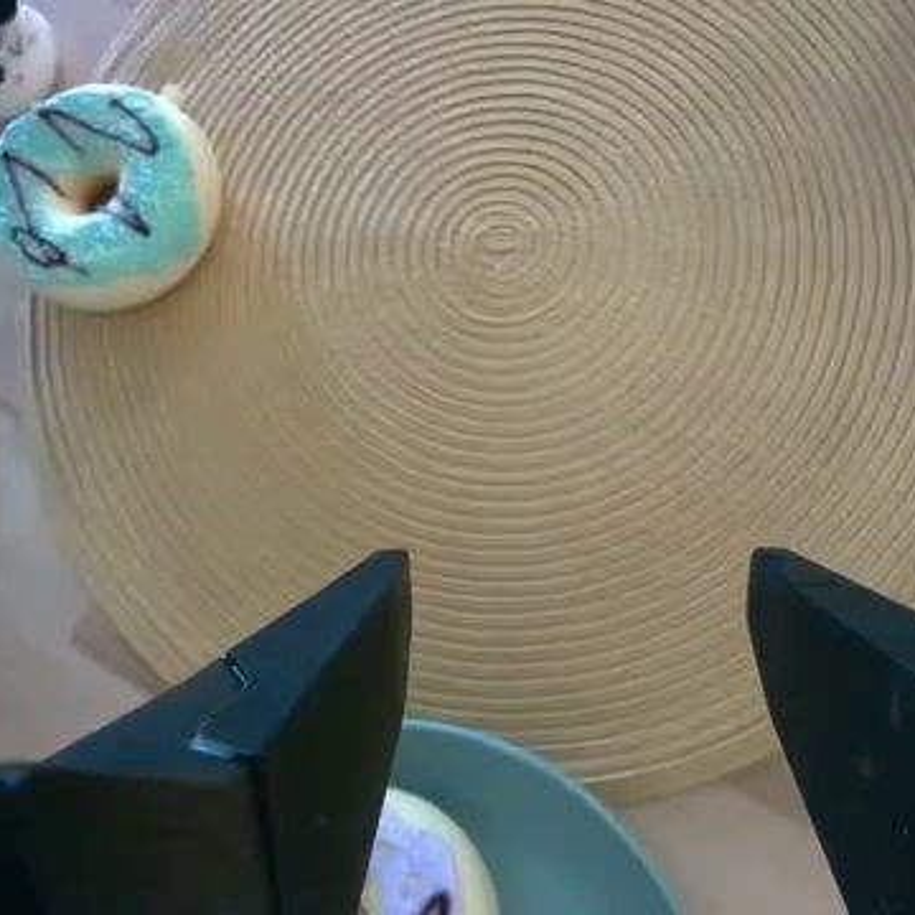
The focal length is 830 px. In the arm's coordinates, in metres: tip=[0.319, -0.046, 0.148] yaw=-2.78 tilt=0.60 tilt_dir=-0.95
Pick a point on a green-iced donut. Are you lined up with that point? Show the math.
Green-iced donut: at (100, 189)
Spot straight below the gripper: (639, 621)
Gap right in the image ≈ -0.184 m
Gap up in the image ≈ 0.149 m
Image right, in the arm's axes = (cos(yaw), sin(yaw)) = (cos(-2.78), sin(-2.78)) = (-0.935, -0.354)
Image up, in the arm's axes = (-sin(yaw), cos(yaw)) = (0.354, -0.935)
Move = gap right × image right + gap up × image up = -0.184 × (-0.935, -0.354) + 0.149 × (0.354, -0.935) = (0.225, -0.074) m
New position = tip + move = (0.319, -0.046) + (0.225, -0.074) = (0.544, -0.120) m
Length of the move = √(0.225² + (-0.074)²) = 0.237 m
Lined up (within 0.02 m)? 0.237 ≥ 0.02, so no
